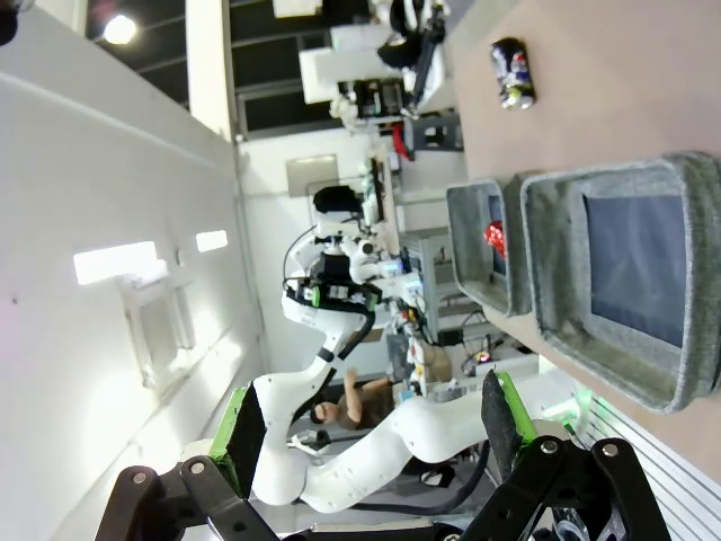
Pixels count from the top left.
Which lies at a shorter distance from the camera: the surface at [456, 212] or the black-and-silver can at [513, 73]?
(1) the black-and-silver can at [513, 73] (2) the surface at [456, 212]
1
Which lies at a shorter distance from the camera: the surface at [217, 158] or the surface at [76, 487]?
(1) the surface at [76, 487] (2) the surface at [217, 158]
1
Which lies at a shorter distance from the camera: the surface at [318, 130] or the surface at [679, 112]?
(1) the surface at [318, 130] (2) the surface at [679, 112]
2
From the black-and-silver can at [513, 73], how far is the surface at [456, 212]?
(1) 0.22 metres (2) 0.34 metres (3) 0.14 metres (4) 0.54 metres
2
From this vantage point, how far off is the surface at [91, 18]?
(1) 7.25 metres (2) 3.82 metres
2
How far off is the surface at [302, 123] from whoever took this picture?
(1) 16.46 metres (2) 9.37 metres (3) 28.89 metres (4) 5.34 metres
4
